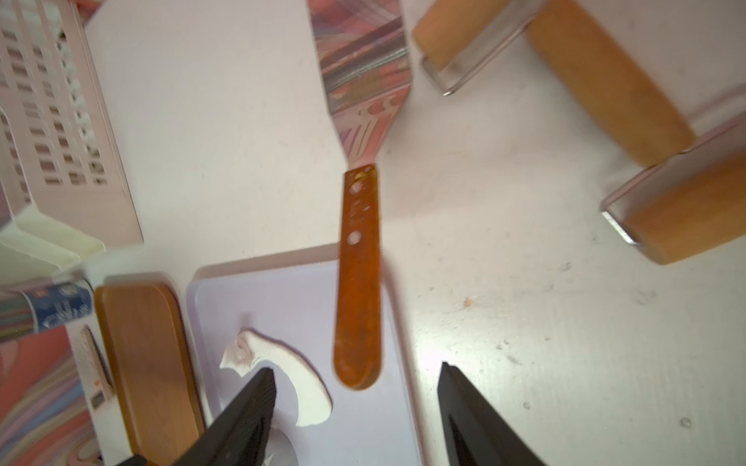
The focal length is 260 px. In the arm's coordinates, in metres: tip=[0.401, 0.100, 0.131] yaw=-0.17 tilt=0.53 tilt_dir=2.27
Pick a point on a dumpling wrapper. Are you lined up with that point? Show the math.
Dumpling wrapper: at (250, 350)
Where the gripper would land: (427, 282)
Offset right in the image ≈ -0.197 m
Offset up in the image ≈ -0.103 m
Image right, in the arm's axes = (cos(yaw), sin(yaw)) = (cos(-0.17), sin(-0.17)) = (0.986, -0.169)
Image up, in the arm's axes = (-sin(yaw), cos(yaw)) = (0.169, 0.986)
Move = offset right × image right + offset up × image up = -0.197 × (0.986, -0.169) + (-0.103) × (0.169, 0.986) = (-0.212, -0.068) m
Goal = tip + move = (0.401, 0.100) + (-0.212, -0.068) = (0.189, 0.032) m
Distance to move = √((-0.212)² + (-0.068)²) = 0.223 m
Lined up (within 0.02 m)? 0.223 ≥ 0.02, so no
